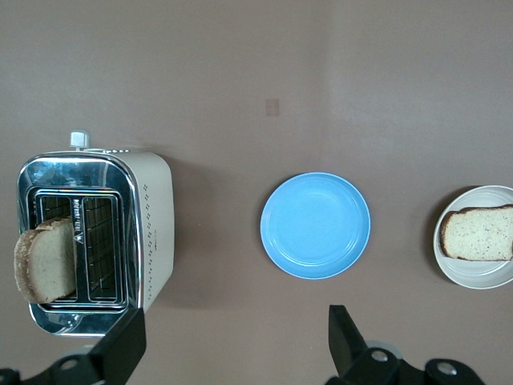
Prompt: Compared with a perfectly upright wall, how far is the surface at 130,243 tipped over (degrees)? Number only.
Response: 83

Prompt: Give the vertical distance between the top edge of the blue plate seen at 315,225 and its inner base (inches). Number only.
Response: 0.6

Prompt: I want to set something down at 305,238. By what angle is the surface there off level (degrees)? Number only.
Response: 1

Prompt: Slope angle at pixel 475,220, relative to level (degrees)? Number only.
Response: 3

